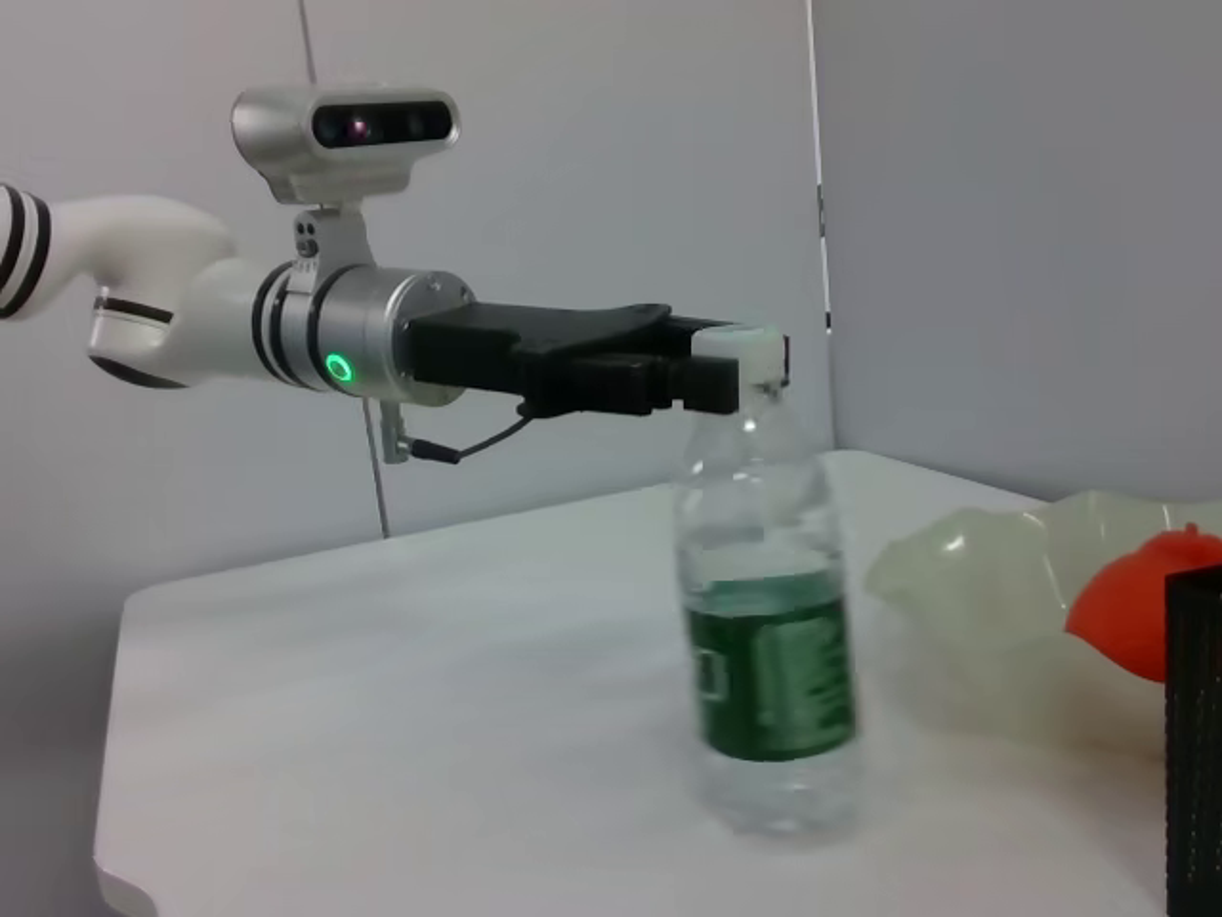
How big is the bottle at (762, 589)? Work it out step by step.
Physical size ≈ 18.6 cm
Edge pixels: (734, 327), (788, 834)
Size in pixels = √((788 - 734)² + (834 - 327)²) = 510 px
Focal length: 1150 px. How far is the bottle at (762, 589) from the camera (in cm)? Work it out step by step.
Distance from the camera = focal length × physical size / size in pixels = 1150 × 18.6 / 510 = 41.9 cm
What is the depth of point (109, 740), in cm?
57.7
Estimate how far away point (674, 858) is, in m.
0.414
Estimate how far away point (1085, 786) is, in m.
0.435
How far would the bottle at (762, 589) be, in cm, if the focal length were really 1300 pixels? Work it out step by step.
Distance from the camera = focal length × physical size / size in pixels = 1300 × 18.6 / 510 = 47.4 cm
